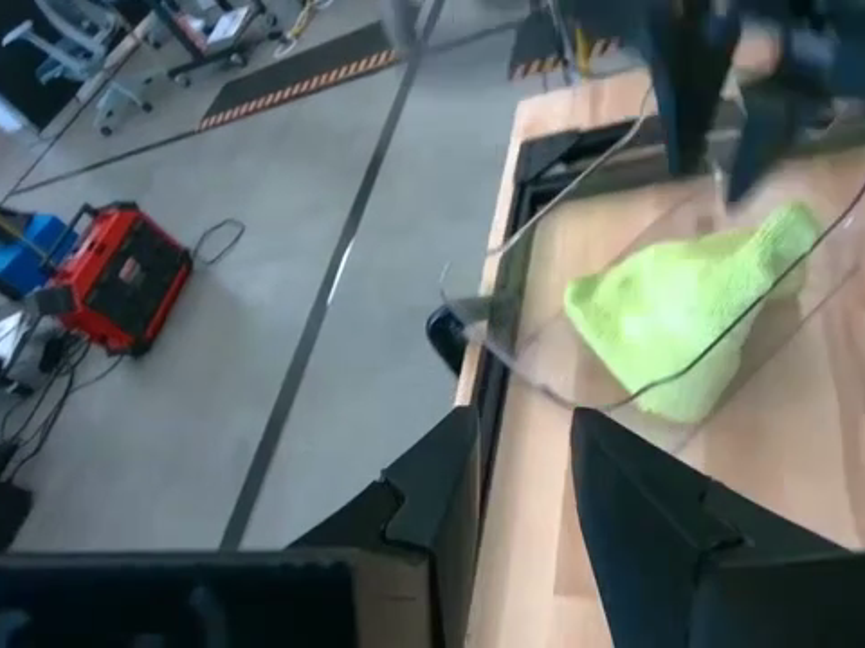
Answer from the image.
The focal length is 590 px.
Input: Let me know the depth of the lime green towel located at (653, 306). A rough figure will do.
Output: 14 inches
Input: Verify: TCP axis passes within 2 inches of the lime green towel. Yes or no?
Output: no
